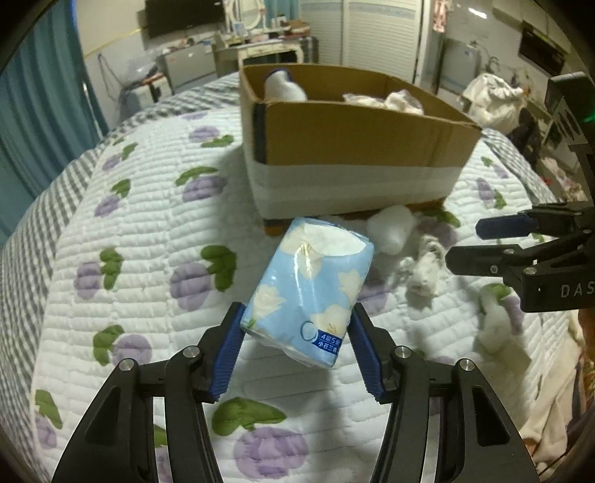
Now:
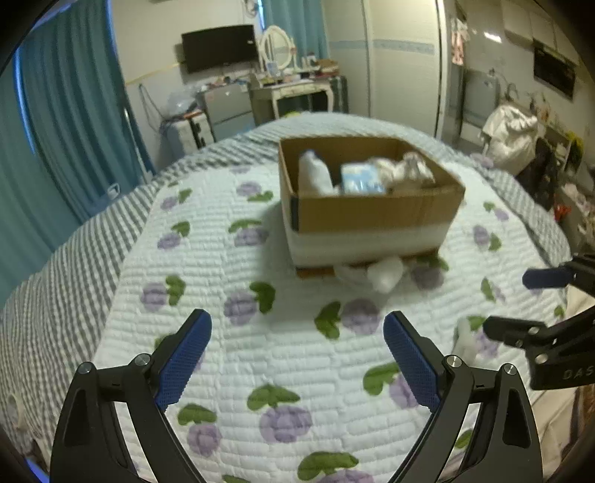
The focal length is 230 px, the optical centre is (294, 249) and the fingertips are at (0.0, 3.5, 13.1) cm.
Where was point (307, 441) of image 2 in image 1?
[304, 474]
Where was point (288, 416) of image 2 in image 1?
[271, 441]
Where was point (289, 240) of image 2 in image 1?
[253, 182]
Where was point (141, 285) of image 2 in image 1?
[76, 267]
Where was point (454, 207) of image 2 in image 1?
[471, 146]
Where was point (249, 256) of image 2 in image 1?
[201, 211]
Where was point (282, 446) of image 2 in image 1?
[270, 482]
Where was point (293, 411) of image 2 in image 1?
[279, 435]
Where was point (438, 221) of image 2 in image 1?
[452, 162]
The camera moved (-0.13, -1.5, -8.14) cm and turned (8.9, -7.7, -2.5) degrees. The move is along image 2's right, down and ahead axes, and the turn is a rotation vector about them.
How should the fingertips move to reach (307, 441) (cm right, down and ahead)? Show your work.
Same point in image 1: (304, 474)
Lens distortion: too large to triangulate
Depth by eye ≈ 14.7 cm
Right of the camera ≈ 1.2 cm
Down from the camera ≈ 16.7 cm
From the fingertips = (right, down, depth) - fingertips = (1.2, 16.7, 14.7) - (0.0, 3.5, 13.1) = (1.2, 13.2, 1.6) cm
Would the fingertips close on that exact spot? no
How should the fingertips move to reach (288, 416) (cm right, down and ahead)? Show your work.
Same point in image 1: (271, 441)
Lens distortion: too large to triangulate
Depth by eye ≈ 17.0 cm
Right of the camera ≈ -0.6 cm
Down from the camera ≈ 15.3 cm
From the fingertips = (right, down, depth) - fingertips = (-0.6, 15.3, 17.0) - (0.0, 3.5, 13.1) = (-0.6, 11.8, 3.9) cm
Would the fingertips close on that exact spot? no
